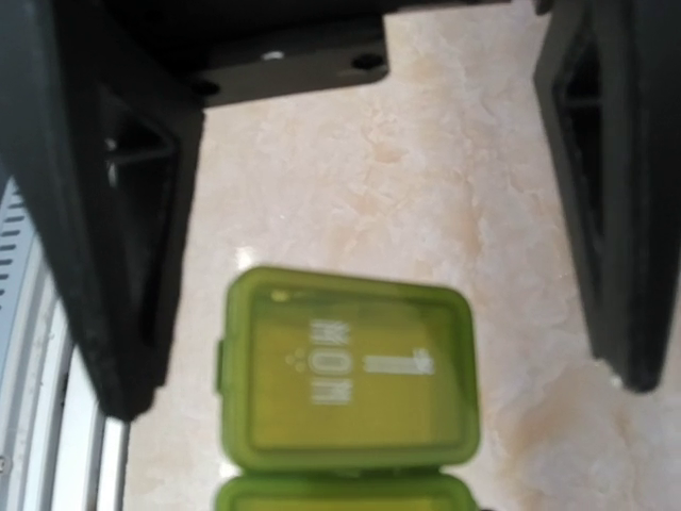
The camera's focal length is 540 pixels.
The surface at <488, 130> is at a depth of 31.8 cm.
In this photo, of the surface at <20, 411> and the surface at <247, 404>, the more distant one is the surface at <20, 411>.
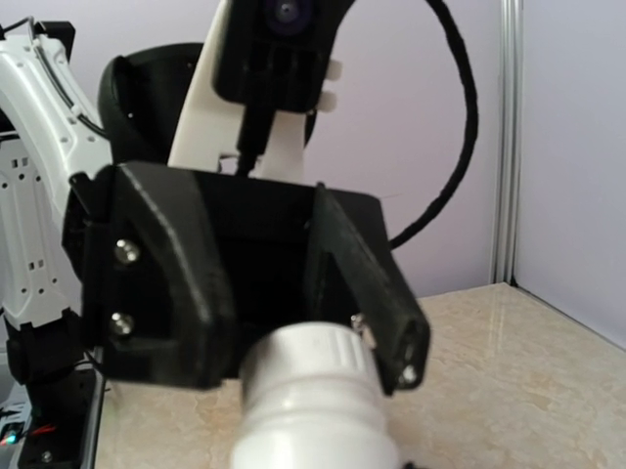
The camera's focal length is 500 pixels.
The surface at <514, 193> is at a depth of 90.8 cm.
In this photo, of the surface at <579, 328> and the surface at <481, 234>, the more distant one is the surface at <481, 234>.
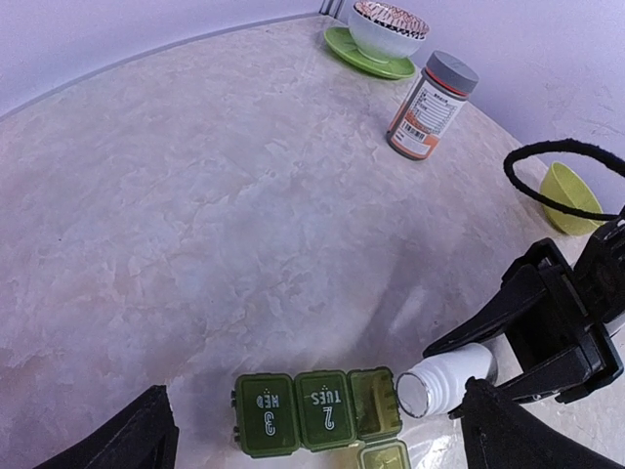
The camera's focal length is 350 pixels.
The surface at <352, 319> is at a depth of 21.9 cm.
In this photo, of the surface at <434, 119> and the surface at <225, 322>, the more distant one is the surface at <434, 119>.
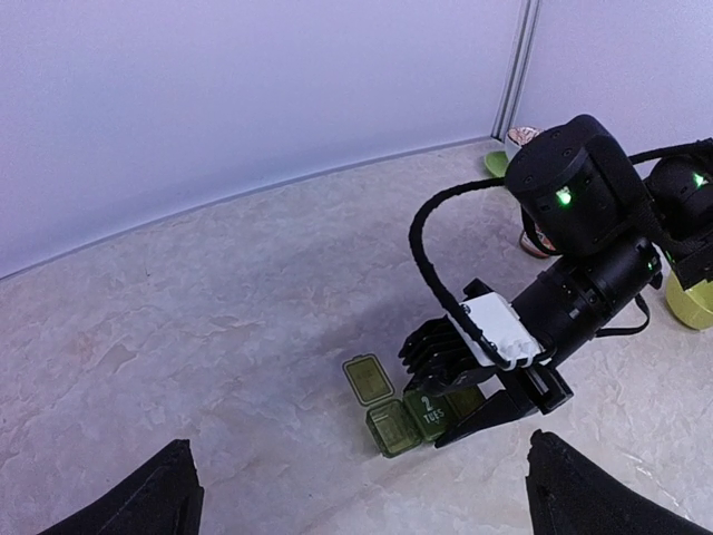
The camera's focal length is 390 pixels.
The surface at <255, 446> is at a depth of 27.4 cm.
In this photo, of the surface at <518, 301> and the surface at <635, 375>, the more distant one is the surface at <635, 375>.
